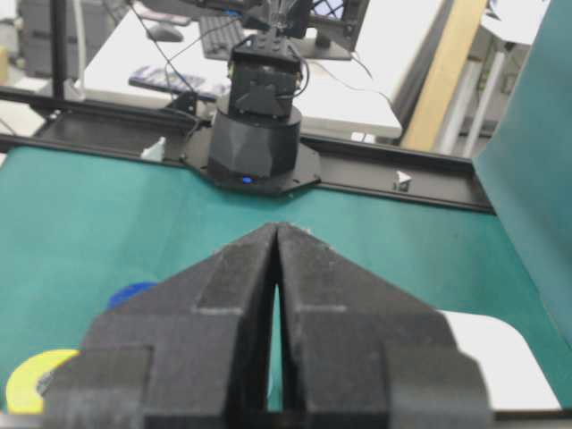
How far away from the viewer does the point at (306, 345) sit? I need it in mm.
84 millimetres
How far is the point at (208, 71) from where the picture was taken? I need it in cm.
117 centimetres
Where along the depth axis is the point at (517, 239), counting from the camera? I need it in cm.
76 centimetres
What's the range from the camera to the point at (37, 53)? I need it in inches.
102 inches
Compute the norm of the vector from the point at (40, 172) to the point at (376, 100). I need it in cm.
84 centimetres
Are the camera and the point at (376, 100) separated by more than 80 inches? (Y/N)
N
